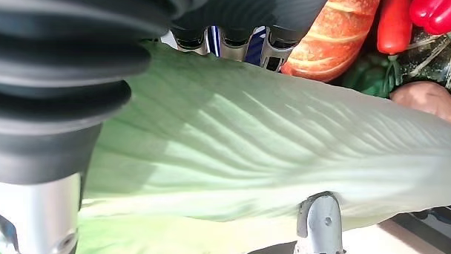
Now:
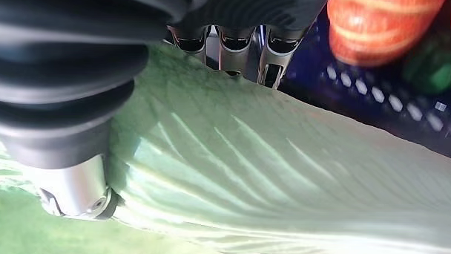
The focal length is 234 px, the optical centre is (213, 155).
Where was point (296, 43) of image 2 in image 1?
on the gripper
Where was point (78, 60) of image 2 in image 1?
on the gripper
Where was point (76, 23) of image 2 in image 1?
on the gripper
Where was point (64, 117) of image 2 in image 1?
on the gripper
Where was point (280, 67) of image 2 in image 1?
on the gripper
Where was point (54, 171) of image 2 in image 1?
on the gripper
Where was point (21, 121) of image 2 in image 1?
on the gripper
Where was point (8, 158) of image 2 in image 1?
out of view
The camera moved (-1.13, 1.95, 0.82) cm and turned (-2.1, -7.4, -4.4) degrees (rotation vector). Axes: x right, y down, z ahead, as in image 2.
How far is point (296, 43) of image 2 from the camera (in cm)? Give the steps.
Match in image 1: it moves with the camera, so can't triangulate
Depth ≈ 11.7 cm
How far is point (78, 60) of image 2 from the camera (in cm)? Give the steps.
Match in image 1: it moves with the camera, so can't triangulate
Depth ≈ 4.9 cm
